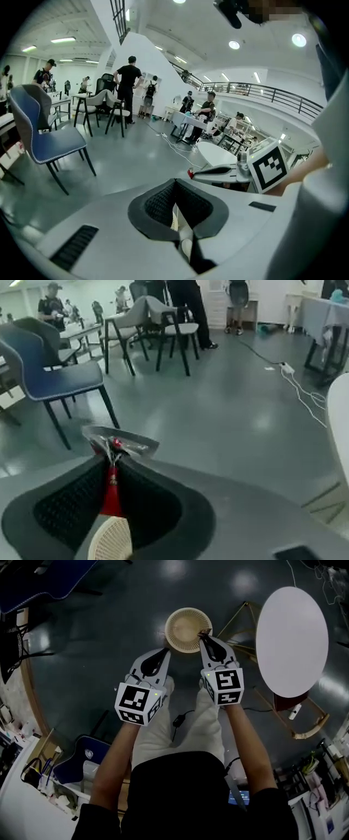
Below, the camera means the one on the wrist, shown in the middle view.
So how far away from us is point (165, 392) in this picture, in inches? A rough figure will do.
About 59 in.

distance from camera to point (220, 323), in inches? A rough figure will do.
About 129 in.

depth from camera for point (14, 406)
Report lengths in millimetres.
About 1199 mm.

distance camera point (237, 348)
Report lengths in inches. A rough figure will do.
About 94 in.

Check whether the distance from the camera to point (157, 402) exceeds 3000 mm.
Nope.

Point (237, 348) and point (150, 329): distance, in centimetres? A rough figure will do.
About 149 cm.

